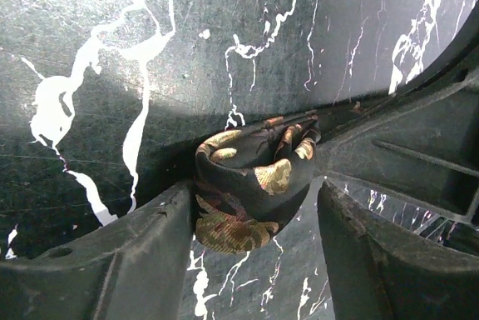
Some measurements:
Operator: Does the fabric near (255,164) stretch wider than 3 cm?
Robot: Yes.
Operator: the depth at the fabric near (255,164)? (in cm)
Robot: 13.6
